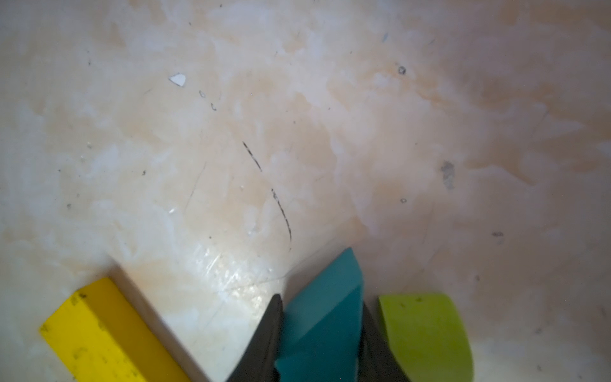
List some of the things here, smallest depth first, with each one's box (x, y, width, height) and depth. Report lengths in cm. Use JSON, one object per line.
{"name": "lime green block", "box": [379, 294, 95, 88], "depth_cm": 7.9}
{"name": "yellow block", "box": [39, 278, 150, 104], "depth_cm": 9.5}

